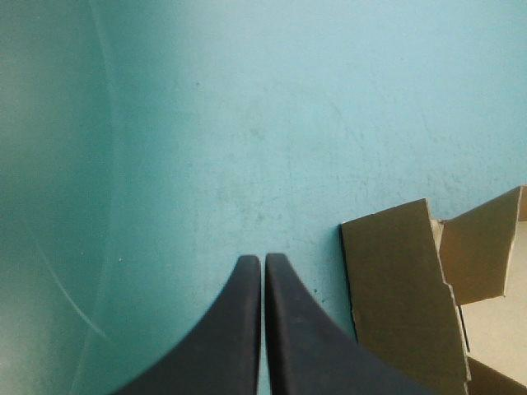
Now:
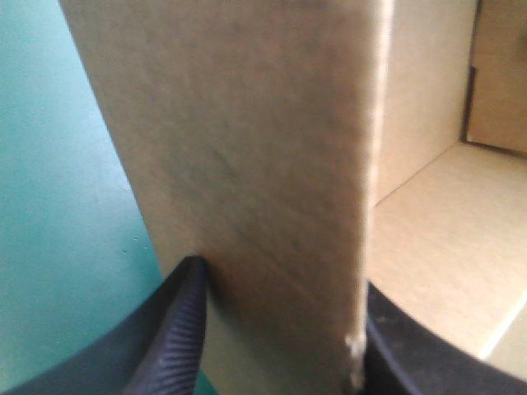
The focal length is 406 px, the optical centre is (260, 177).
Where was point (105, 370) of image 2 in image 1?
on the gripper
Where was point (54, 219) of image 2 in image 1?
hidden
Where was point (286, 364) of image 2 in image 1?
out of view
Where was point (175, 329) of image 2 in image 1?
on the gripper
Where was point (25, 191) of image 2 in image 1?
[231, 229]
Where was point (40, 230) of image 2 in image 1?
hidden
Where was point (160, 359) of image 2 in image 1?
on the gripper
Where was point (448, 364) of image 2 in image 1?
on the gripper
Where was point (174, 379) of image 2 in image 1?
on the gripper
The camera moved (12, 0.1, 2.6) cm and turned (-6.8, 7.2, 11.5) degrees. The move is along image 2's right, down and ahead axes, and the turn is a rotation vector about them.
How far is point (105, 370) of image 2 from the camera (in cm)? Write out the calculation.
Same point in image 1: it moves with the camera, so can't triangulate
Estimated depth ≈ 6.4 cm
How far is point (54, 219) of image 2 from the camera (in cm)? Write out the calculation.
Same point in image 1: hidden, so can't triangulate
Estimated depth ≈ 32.1 cm
